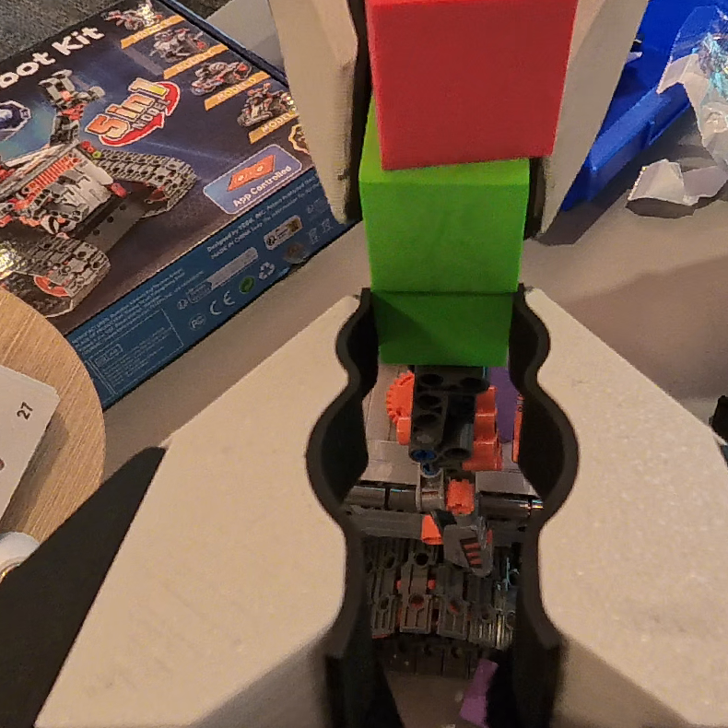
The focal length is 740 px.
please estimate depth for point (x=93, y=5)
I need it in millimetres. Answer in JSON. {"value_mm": 2553}
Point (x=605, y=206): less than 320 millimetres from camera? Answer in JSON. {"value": false}
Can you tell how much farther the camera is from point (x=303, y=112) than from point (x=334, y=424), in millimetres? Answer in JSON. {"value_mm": 26}
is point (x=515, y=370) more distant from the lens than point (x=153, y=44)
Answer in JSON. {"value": false}
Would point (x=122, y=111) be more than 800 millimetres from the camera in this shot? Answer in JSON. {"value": false}
